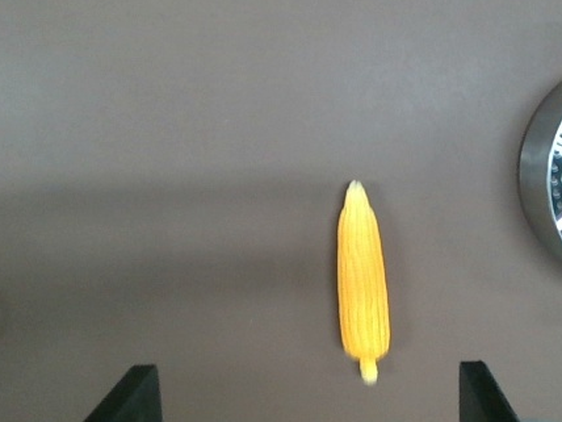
> open gripper how much for the corn?
about 47 millimetres
> The corn — real length?
about 211 millimetres
> How far is the corn from where the picture was taken?
about 504 millimetres
